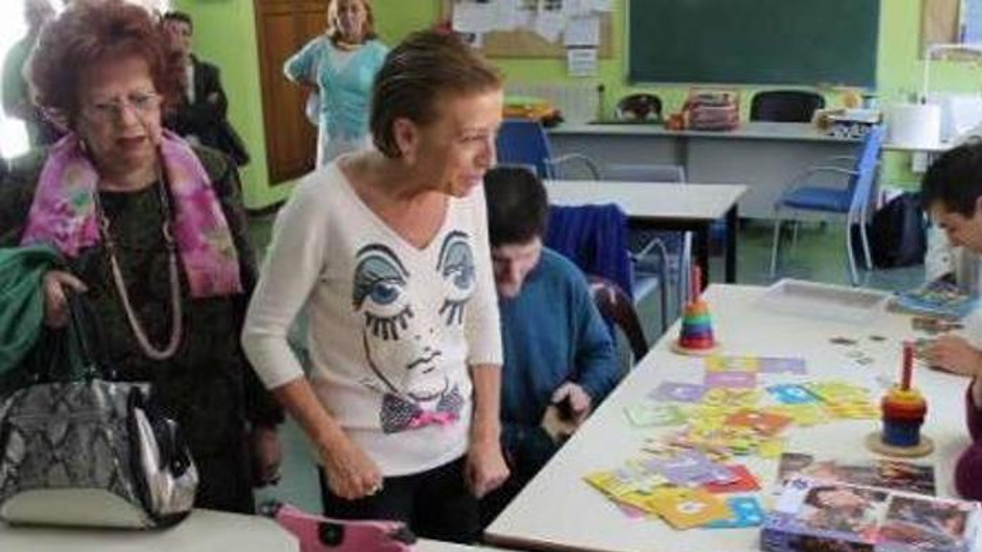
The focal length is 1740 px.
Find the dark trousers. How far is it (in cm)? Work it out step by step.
Pixel: (417, 503)
Opposite edges: (321, 496), (478, 506)
Size in pixels = sqrt((478 - 321)**2 + (506 - 496)**2) = 157 px
True size ~ 28.4 cm
Distance = focal length * true size / size in pixels = 1740 * 28.4 / 157 = 314.8 cm
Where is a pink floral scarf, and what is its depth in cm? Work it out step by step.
Pixel: (188, 208)
Opposite edges: (38, 185), (236, 250)
Size in pixels = sqrt((236 - 38)**2 + (250 - 185)**2) = 208 px
True size ~ 36.3 cm
Distance = focal length * true size / size in pixels = 1740 * 36.3 / 208 = 303.7 cm
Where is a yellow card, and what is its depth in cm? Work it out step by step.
Pixel: (690, 508)
Opposite edges: (652, 506), (731, 511)
Size in pixels = sqrt((731 - 652)**2 + (511 - 506)**2) = 79 px
True size ~ 14.0 cm
Distance = focal length * true size / size in pixels = 1740 * 14.0 / 79 = 308.4 cm
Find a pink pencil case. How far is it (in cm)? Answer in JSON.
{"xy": [348, 545], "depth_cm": 275.8}
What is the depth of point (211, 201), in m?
3.07
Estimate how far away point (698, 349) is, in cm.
398.6
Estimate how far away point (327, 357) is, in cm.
294.0
